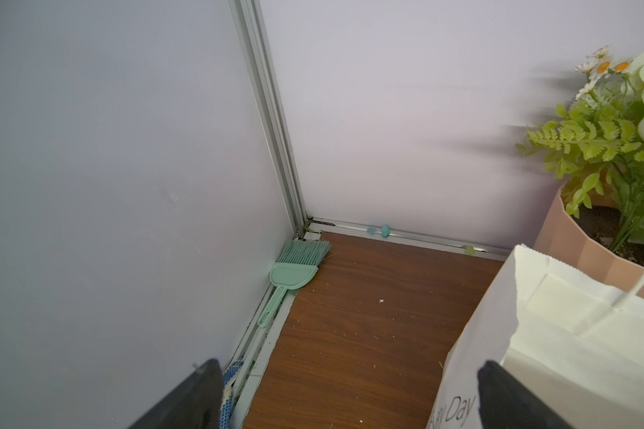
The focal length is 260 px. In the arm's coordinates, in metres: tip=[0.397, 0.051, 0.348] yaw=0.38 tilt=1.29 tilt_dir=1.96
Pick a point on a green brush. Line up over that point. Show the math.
Green brush: at (293, 271)
Going straight down, the gripper lands: below the picture
Error right in the picture: about -0.117 m
Error up in the picture: about 0.274 m
Picture right, in the arm's axes = (cos(yaw), sin(yaw)) = (cos(0.38), sin(0.38)) = (0.929, 0.371)
Picture up, in the arm's axes = (-sin(yaw), cos(yaw)) = (-0.371, 0.929)
Move = error right * picture right + error up * picture up = -0.117 * (0.929, 0.371) + 0.274 * (-0.371, 0.929) = (-0.210, 0.211) m
Target = tip + move = (0.397, 0.051) + (-0.210, 0.211) = (0.187, 0.262) m
Length of the move = sqrt((-0.210)^2 + 0.211^2) = 0.298 m
Already lined up (within 0.02 m)? 0.298 >= 0.02, so no
